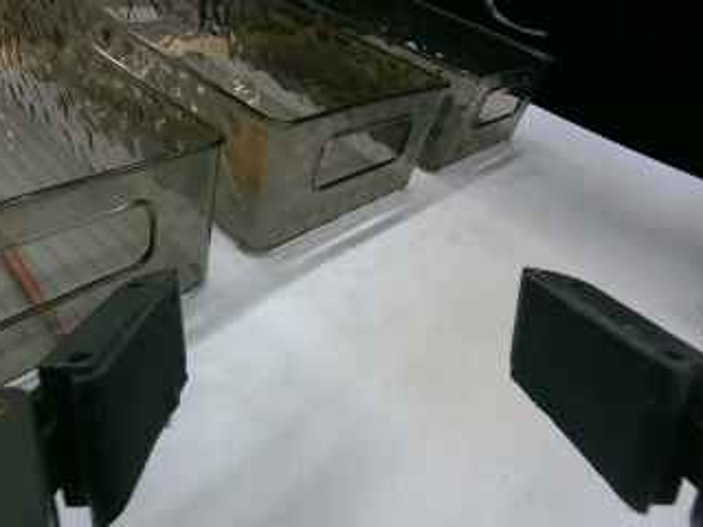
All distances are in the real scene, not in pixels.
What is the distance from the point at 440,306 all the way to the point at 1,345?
19.7 centimetres

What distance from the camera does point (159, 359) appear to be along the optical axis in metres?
0.083

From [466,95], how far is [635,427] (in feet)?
0.989

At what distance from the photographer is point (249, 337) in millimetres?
209

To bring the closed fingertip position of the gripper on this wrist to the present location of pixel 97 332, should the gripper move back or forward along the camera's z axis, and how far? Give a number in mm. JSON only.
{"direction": "back", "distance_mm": 44}

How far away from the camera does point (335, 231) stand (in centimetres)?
28.5

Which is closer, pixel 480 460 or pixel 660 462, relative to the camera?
pixel 660 462

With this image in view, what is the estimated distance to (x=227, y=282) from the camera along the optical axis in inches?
9.08

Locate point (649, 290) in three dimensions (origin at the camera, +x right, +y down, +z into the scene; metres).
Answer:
(0.193, 0.018, 0.325)

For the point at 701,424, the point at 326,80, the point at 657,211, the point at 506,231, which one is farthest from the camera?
the point at 657,211

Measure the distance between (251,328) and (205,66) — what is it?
1.014 feet

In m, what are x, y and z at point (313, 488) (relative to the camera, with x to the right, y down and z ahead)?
(-0.014, 0.079, 0.166)

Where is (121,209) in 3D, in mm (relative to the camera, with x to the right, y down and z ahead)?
(-78, -18, 156)

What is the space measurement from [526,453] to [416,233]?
0.482ft

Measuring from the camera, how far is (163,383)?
0.086m

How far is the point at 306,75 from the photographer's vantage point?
375 mm

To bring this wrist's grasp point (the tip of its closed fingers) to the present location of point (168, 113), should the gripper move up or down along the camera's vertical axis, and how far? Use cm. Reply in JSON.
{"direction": "up", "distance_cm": 7.2}

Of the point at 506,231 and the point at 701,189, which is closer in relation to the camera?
the point at 506,231

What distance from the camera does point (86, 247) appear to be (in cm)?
21.5

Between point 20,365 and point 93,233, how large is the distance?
8.1 centimetres

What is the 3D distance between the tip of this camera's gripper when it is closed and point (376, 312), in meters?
0.130

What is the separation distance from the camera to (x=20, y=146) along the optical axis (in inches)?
10.43

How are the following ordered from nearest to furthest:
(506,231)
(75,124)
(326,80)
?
(75,124), (506,231), (326,80)

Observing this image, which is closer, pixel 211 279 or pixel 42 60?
pixel 211 279

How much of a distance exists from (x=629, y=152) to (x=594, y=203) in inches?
6.94

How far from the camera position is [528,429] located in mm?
212

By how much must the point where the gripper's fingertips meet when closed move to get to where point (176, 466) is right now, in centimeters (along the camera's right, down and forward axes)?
(-6.0, 6.2, 4.4)
